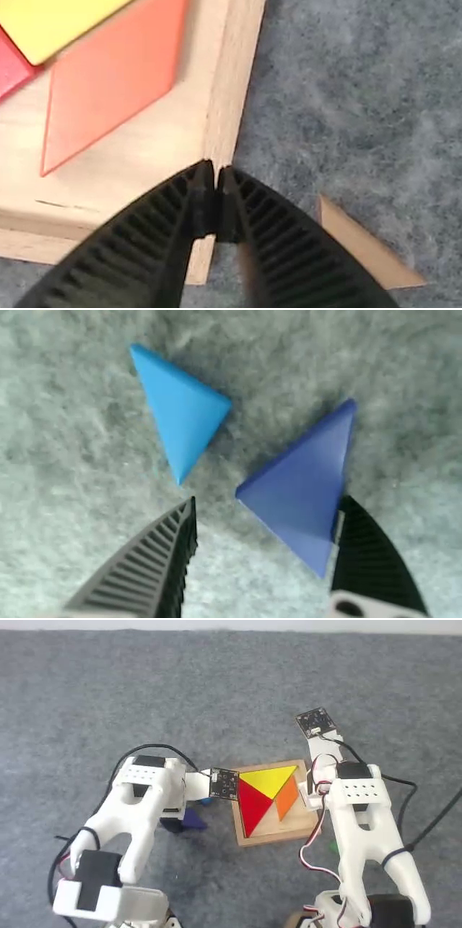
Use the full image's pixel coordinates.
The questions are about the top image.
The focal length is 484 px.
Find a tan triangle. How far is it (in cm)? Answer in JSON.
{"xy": [372, 249], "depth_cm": 16.5}
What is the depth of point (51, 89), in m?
0.15
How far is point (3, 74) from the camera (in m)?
0.14
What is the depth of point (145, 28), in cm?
14.6
